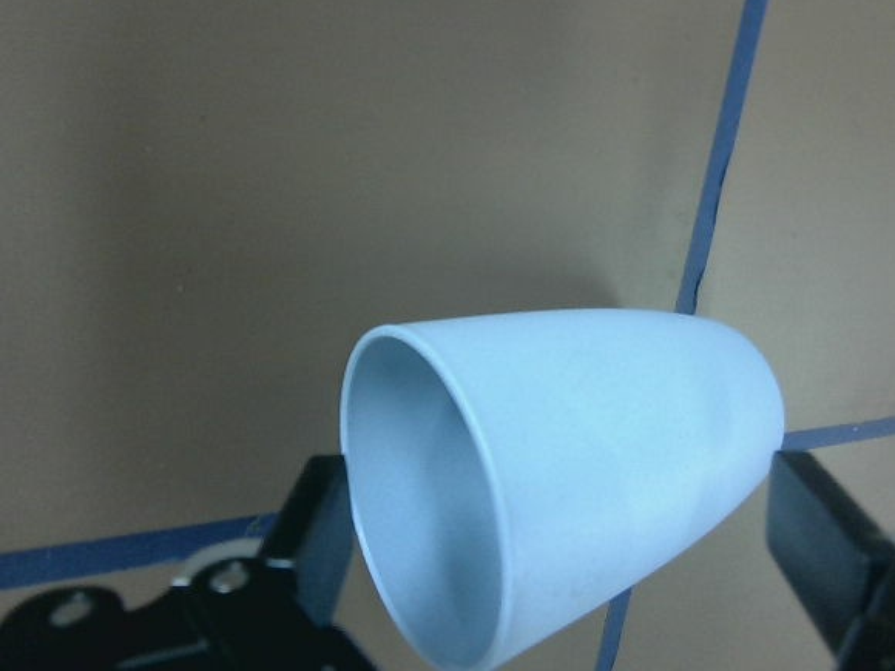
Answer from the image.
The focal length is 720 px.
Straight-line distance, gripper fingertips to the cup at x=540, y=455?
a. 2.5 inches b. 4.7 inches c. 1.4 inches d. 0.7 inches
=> d.
